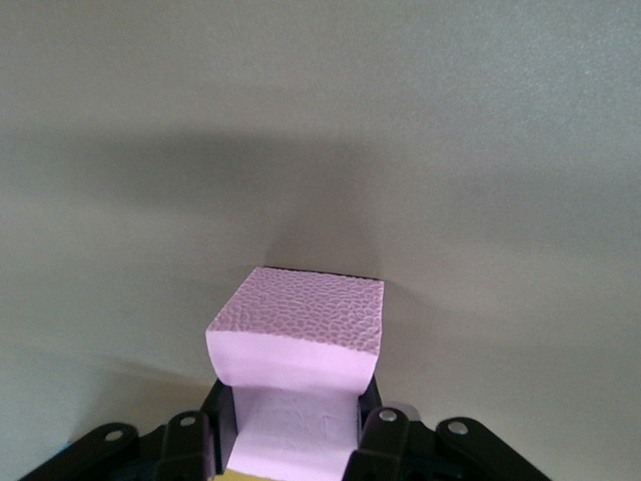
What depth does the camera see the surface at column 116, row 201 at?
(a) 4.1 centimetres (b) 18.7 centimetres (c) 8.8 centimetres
(b)
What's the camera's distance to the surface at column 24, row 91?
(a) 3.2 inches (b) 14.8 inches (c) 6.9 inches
(c)
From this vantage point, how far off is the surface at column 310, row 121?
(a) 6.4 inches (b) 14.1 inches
(a)
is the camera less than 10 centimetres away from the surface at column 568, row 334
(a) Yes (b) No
(b)
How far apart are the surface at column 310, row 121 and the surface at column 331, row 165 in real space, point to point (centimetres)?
2.0 centimetres.
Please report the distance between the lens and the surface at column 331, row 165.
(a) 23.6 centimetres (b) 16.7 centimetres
(b)
